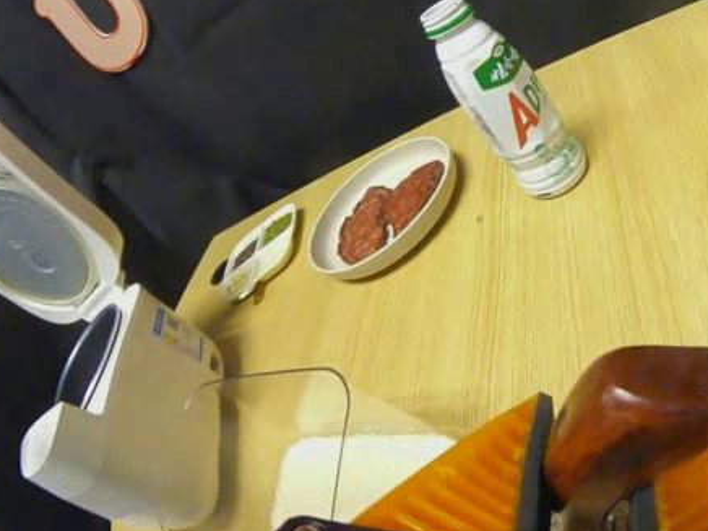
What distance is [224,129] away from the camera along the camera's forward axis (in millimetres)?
920

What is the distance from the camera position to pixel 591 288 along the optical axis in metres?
0.32

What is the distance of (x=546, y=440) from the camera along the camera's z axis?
0.12 meters

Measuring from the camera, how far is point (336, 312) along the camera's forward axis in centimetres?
53.4

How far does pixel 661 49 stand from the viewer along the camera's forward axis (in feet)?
1.41

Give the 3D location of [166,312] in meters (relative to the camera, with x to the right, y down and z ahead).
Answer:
(-0.218, 0.066, 0.563)

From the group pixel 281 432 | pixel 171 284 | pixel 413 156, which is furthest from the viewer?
pixel 171 284

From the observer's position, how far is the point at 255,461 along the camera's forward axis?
0.47 m

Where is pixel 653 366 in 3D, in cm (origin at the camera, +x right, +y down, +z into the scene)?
(4.7, 2.1, 7.5)

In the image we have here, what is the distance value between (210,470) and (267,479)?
68 mm

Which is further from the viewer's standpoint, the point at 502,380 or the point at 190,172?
the point at 190,172

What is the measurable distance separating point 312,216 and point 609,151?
1.503 ft

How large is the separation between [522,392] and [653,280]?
4.54 inches

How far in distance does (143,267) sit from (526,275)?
125.7 cm

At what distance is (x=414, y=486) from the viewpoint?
10.9 centimetres

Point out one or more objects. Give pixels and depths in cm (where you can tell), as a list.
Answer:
- white bottle (512, 101): 34.3 cm
- rice cooker (130, 398)
- small condiment dish (260, 252): 76.9 cm
- dark wooden spoon (658, 398): 7.0 cm

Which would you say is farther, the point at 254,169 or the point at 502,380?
the point at 254,169

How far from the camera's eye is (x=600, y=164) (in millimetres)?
387
